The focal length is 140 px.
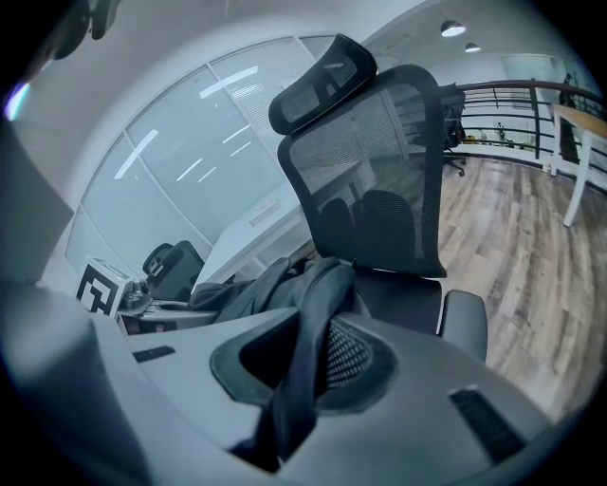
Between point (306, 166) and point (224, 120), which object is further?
point (224, 120)

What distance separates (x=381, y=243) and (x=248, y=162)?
1403 mm

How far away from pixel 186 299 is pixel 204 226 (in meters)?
0.744

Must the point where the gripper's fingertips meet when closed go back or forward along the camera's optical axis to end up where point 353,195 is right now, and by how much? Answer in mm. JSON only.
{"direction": "forward", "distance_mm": 280}

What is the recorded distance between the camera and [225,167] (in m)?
1.185

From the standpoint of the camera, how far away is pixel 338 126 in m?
0.306

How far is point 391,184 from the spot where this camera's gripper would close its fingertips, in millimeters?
338

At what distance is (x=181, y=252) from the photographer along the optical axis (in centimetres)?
78.0

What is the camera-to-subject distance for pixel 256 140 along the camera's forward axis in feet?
3.946

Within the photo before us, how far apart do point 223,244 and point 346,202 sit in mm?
803

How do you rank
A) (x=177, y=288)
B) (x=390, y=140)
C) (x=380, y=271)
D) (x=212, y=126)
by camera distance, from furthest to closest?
(x=212, y=126) > (x=177, y=288) > (x=380, y=271) > (x=390, y=140)

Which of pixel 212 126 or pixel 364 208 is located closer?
pixel 364 208

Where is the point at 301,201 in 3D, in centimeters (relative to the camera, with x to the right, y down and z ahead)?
(-2.7, -14.7, 53.7)

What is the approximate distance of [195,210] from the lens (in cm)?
120.2

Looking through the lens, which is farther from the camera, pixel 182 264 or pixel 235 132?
pixel 235 132

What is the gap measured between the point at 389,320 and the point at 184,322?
1.569 ft

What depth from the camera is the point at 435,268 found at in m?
0.312

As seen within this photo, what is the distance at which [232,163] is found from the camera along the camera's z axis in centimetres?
119.9

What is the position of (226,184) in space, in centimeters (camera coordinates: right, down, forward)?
(-80.4, -54.4, 124.3)

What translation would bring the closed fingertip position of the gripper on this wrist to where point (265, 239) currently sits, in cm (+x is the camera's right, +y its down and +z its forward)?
(-17.3, -5.4, 47.7)

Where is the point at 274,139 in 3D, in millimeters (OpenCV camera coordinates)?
(-340, -1023, 1255)

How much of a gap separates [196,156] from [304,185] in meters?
1.326

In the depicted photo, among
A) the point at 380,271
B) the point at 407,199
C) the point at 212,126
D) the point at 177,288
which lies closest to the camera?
the point at 407,199

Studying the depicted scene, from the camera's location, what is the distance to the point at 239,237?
71.1cm

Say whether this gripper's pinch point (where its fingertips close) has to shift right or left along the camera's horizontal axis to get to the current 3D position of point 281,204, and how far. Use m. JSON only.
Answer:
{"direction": "left", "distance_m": 0.134}

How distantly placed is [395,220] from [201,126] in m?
1.717

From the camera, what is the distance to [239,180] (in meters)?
1.280
